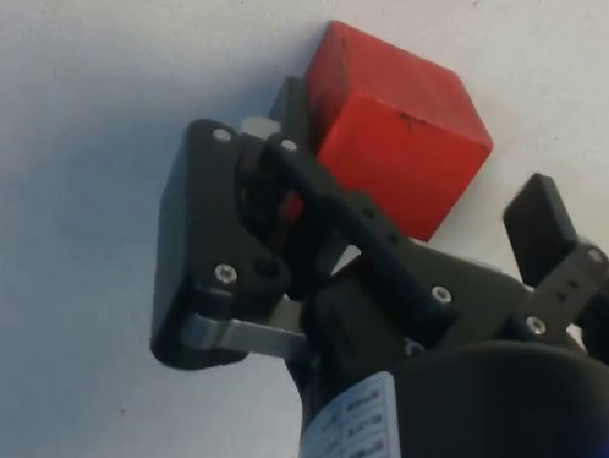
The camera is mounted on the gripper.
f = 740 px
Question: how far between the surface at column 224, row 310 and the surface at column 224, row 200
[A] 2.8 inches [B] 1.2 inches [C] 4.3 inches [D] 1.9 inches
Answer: [B]

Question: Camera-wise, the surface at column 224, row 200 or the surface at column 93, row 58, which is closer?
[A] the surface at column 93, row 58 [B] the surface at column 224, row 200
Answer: [B]

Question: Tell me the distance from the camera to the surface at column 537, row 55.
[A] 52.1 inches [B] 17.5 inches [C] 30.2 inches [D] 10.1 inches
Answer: [D]

